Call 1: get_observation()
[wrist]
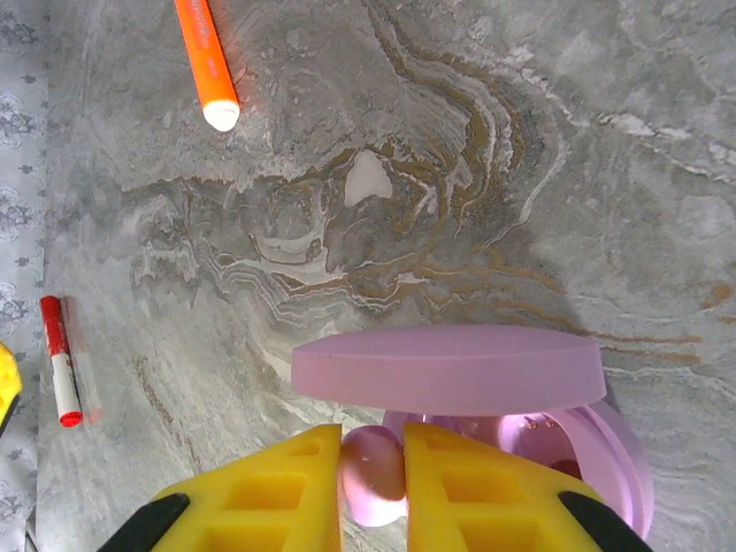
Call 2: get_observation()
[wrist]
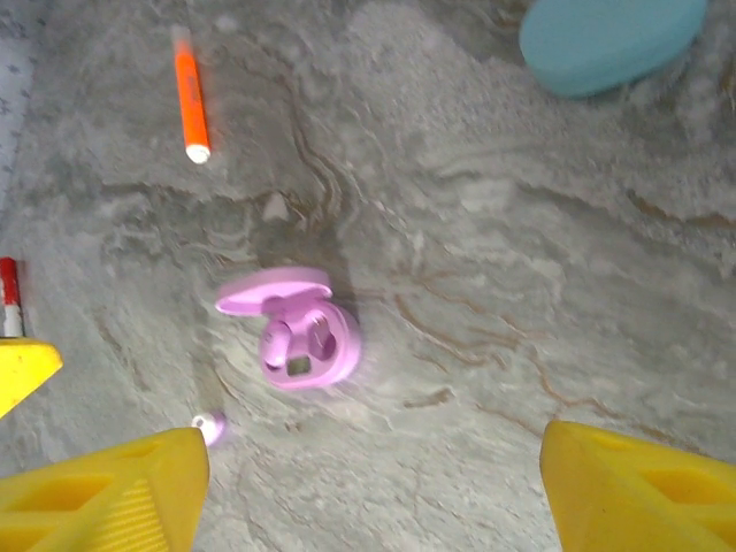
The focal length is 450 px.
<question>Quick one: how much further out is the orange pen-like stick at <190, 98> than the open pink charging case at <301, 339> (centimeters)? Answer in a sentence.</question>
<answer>The orange pen-like stick at <190, 98> sits 11.5 cm further back.</answer>
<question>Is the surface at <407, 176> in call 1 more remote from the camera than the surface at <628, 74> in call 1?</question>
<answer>yes</answer>
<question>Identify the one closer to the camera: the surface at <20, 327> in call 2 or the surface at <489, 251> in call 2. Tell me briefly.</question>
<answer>Should be the surface at <489, 251> in call 2.</answer>
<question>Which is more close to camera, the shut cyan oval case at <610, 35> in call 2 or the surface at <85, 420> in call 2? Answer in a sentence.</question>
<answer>The shut cyan oval case at <610, 35> in call 2 is closer.</answer>
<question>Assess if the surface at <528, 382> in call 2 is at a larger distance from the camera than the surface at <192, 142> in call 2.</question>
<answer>no</answer>
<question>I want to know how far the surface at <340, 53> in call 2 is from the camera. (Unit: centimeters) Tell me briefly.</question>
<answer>Estimated at 26.5 cm.</answer>
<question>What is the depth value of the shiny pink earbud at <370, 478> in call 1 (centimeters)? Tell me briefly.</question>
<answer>8.2 cm, roughly.</answer>
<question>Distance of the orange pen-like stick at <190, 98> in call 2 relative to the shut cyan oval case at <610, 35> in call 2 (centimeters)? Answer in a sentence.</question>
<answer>It's about 28.7 cm.</answer>
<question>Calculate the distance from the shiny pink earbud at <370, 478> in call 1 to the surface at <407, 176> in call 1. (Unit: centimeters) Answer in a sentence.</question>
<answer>They're about 8.5 cm apart.</answer>
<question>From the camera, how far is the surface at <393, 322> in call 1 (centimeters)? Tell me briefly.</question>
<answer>13.5 cm from the camera.</answer>
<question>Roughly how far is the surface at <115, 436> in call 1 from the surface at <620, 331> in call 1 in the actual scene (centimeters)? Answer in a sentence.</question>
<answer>My estimate is 33.7 cm.</answer>
